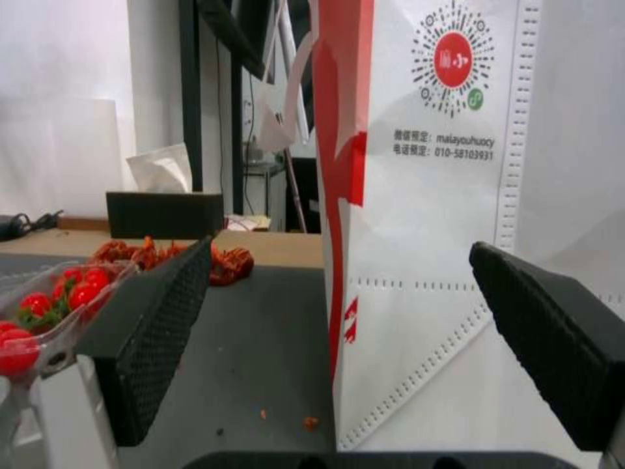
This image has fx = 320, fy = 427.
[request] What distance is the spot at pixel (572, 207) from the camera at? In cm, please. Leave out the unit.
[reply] 17.5
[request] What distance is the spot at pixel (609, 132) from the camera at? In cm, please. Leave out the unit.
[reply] 16.5
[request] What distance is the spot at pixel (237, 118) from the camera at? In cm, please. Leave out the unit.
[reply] 135.6
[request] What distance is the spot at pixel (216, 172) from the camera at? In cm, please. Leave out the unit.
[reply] 121.9
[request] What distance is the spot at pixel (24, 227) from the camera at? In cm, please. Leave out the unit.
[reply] 70.6
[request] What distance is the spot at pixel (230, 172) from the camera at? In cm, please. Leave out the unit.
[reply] 135.2
